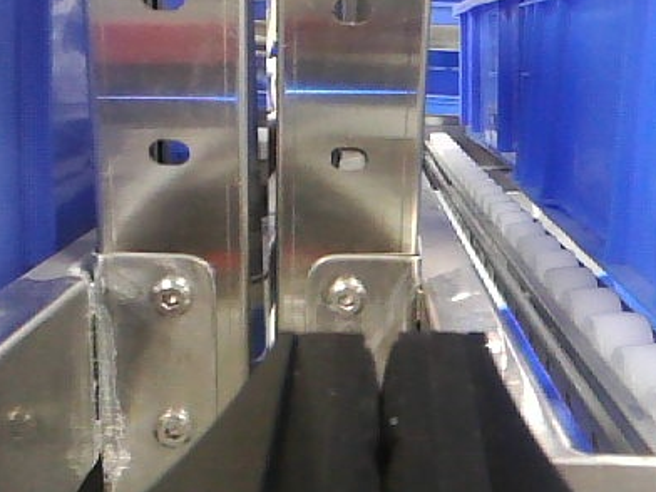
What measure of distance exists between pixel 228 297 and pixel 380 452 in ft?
0.606

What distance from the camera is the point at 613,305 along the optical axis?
338 mm

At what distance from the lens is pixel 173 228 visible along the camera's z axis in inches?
10.50

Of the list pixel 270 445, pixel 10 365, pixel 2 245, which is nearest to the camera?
pixel 270 445

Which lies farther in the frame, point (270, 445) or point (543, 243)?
point (543, 243)

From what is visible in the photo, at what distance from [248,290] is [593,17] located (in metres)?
0.205

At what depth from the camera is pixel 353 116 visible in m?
0.262

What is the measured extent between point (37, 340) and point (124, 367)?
0.131ft

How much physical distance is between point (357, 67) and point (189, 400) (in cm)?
12.1

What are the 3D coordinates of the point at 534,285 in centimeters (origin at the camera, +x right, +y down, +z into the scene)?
(10.8, 2.1, 43.4)

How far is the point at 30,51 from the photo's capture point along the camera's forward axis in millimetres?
294

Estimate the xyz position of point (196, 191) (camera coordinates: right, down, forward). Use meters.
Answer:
(-0.041, -0.017, 0.260)

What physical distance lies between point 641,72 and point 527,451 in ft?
0.812

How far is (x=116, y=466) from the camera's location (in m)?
0.295

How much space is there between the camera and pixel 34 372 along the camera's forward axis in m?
0.248

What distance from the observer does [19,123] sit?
0.297 meters

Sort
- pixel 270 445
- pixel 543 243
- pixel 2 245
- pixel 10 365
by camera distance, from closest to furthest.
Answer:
pixel 270 445 → pixel 10 365 → pixel 2 245 → pixel 543 243

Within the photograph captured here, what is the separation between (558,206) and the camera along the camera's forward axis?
1.570 feet

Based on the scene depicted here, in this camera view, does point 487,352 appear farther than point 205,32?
No

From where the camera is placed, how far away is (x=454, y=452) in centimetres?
8.7

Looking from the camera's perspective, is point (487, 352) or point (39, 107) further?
point (39, 107)

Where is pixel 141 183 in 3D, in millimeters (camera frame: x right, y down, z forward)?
(-58, -20, 263)

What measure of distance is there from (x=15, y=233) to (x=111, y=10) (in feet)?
0.319
